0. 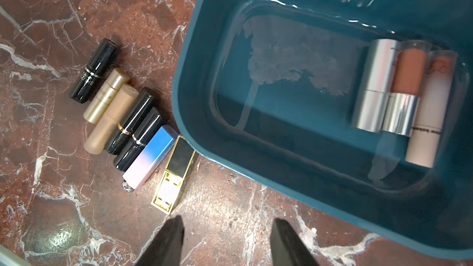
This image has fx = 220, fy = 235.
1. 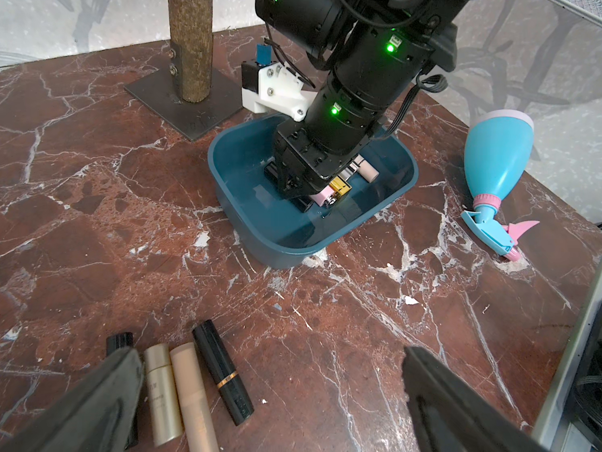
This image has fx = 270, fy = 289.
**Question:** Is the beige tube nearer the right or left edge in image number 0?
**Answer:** left

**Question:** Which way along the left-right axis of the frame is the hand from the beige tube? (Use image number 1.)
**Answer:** right

